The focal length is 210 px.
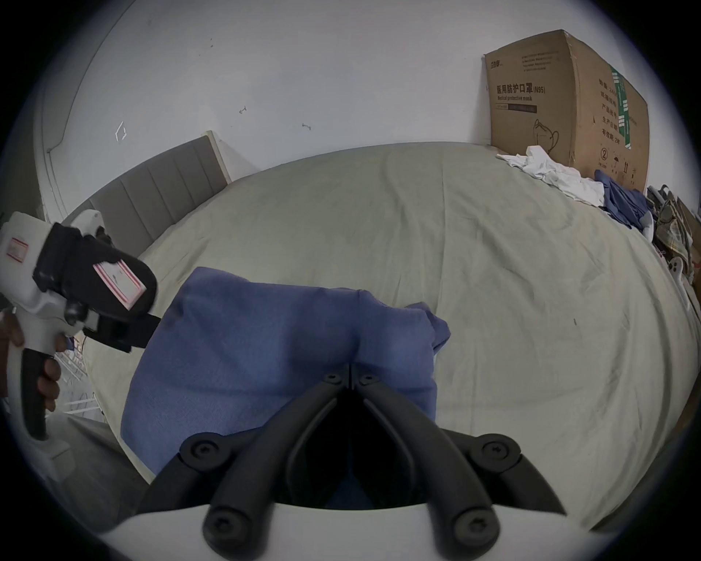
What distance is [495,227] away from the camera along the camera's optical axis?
0.214 m

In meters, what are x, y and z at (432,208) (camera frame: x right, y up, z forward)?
(0.117, 0.105, 0.272)

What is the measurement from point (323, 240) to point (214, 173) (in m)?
1.183

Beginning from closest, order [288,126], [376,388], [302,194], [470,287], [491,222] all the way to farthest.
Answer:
1. [376,388]
2. [470,287]
3. [491,222]
4. [302,194]
5. [288,126]

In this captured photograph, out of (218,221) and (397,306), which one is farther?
(218,221)

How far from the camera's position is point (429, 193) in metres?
0.312

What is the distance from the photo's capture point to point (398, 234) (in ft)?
0.773

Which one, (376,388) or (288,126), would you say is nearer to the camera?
(376,388)

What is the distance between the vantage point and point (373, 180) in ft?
1.338

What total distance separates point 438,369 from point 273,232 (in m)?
0.295

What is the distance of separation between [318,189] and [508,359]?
0.446 metres

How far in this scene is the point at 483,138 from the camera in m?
0.740

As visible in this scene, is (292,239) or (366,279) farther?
(292,239)

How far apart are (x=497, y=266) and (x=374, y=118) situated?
38.81 inches

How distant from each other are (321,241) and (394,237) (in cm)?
9.1

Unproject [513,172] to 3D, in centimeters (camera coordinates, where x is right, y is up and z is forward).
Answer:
(41.6, 27.7, 37.5)

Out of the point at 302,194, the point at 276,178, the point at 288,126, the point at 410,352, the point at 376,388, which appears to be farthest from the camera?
the point at 288,126

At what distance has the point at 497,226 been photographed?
21.6 cm

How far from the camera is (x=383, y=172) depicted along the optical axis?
440 millimetres

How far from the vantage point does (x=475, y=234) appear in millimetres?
212

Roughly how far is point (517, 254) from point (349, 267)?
0.185 m

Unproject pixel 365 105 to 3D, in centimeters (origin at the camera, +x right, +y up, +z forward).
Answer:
(7.1, 83.2, 74.9)

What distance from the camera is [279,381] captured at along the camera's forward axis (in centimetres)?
11.8
